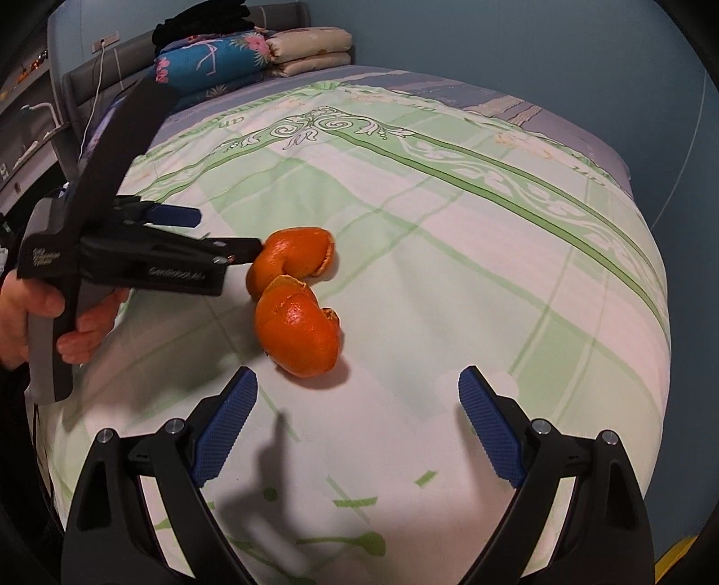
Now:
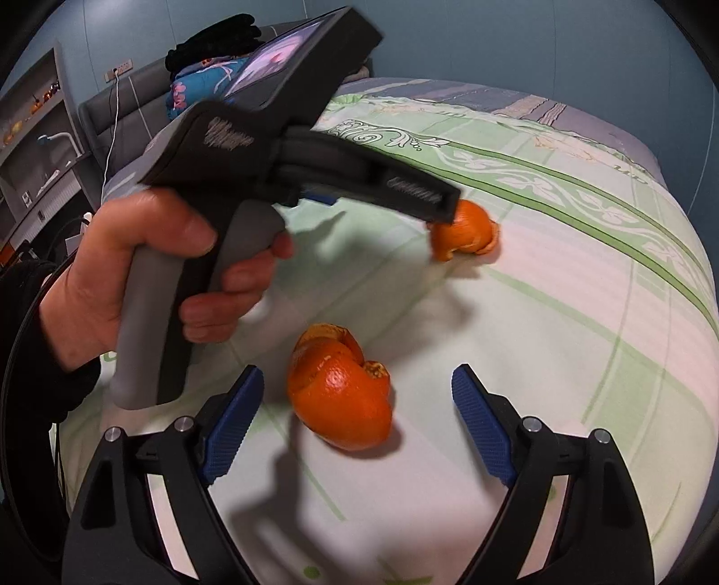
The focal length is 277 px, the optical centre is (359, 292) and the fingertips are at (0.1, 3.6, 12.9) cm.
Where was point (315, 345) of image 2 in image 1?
[279, 288]
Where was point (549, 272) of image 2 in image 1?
[486, 247]
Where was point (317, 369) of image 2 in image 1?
[280, 305]
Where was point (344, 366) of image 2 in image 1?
[302, 303]
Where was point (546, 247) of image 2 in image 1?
[487, 228]
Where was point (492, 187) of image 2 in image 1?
[446, 175]
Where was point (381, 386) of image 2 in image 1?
[331, 326]
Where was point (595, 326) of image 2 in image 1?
[525, 294]
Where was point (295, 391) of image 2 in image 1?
[261, 324]
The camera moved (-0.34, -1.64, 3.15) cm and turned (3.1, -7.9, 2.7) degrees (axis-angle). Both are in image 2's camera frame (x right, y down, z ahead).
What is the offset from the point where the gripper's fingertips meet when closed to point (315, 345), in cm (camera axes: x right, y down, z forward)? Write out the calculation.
In image 1: (279, 288)
Lens distortion: small
With the camera's turn undone = (279, 288) rotated by (-3.1, 7.9, -2.7) degrees = (319, 306)
Parallax in y = 306 - 345 = -39 px
Pixels from centre = 306 - 292 = 14 px
Depth = (focal length * move down - pixels from centre * move ahead) / parallax = (277 * (-1.64) - 14 * 3.15) / (-39) = (-454.28 - 44.1) / (-39) = -498.38 / (-39) = 12.8 cm
Right of the camera = (x - centre x) * depth / focal length = (315 - 359) * 12.8 / 277 = -2.0 cm
Down from the camera = (y - centre y) * depth / focal length = (345 - 292) * 12.8 / 277 = 2.4 cm
From the fingertips = (right, down, depth) - fingertips = (-2.0, 2.4, 12.8) - (0.1, 3.6, 12.9) = (-2.1, -1.2, -0.1) cm
Between the fingers? maybe
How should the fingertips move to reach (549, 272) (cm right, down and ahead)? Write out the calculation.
In image 1: (486, 247)
Lens distortion: significant, but it mostly cancels in the depth
With the camera's turn undone = (486, 247) rotated by (-3.1, 7.9, -2.7) degrees = (532, 252)
Parallax in y = 252 - 272 = -20 px
Pixels from centre = 252 - 292 = -40 px
Depth = (focal length * move down - pixels from centre * move ahead) / parallax = (277 * (-1.64) - (-40) * 3.15) / (-20) = (-454.28 - (-126)) / (-20) = -328.28 / (-20) = 16.4 cm
Right of the camera: about 13.6 cm
Down from the camera: about -1.5 cm
From the fingertips = (right, down, depth) - fingertips = (13.6, -1.5, 16.4) - (0.1, 3.6, 12.9) = (13.5, -5.1, 3.5) cm
Between the fingers? no
